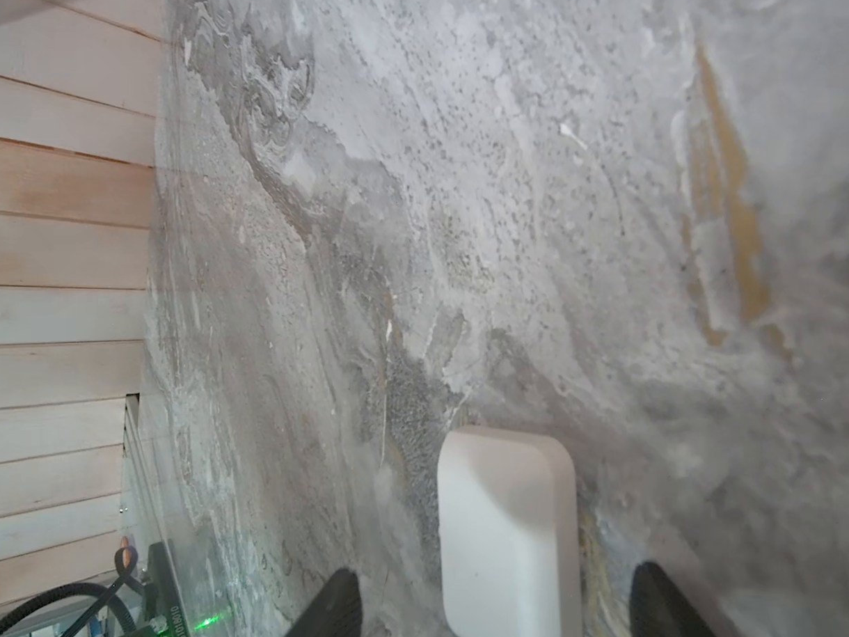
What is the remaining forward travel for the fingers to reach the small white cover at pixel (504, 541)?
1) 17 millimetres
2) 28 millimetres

1

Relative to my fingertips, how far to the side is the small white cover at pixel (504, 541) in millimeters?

Right by 4 millimetres.

